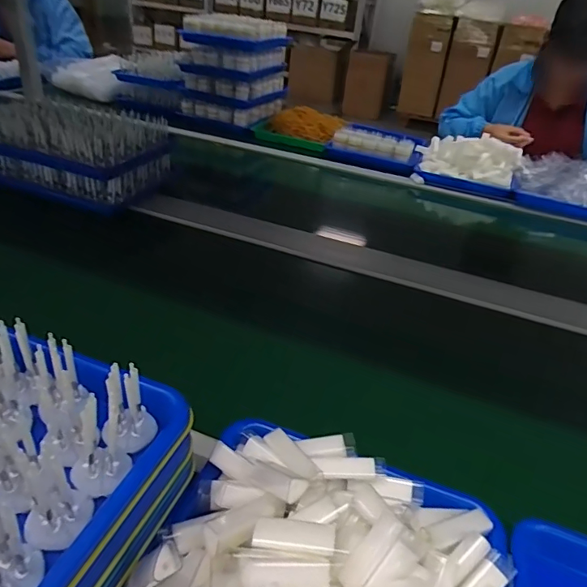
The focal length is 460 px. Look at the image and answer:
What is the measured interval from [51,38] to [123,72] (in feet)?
2.180

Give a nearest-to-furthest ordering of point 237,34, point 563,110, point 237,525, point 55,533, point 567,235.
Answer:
point 55,533 → point 237,525 → point 567,235 → point 237,34 → point 563,110

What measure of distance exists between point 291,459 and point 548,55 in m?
1.384

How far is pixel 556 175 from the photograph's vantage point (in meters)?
1.122

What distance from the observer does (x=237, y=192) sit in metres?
1.645

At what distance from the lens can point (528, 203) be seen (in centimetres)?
107.8

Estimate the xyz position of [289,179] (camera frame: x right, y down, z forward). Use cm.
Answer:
(-1.6, -41.9, 169.2)

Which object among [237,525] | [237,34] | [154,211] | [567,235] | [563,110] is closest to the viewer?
[237,525]

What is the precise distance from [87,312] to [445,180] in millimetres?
907

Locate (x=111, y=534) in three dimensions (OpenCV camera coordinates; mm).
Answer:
(-107, 142, 270)

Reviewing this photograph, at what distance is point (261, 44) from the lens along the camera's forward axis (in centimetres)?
131.8

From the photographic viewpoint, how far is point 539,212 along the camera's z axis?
41.97 inches

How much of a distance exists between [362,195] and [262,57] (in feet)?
1.632

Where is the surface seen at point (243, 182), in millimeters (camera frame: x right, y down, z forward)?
(-176, -390, 1623)

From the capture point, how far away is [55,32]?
72.01 inches

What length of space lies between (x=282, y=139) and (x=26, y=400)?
3.667ft

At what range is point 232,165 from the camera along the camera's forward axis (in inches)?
61.02

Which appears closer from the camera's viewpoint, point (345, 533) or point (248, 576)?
point (248, 576)

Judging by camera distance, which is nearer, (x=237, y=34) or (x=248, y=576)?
(x=248, y=576)

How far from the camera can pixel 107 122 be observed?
85.9cm

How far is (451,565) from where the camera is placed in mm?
331

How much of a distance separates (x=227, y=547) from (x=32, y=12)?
2.067m

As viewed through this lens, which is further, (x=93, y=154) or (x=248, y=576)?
(x=93, y=154)
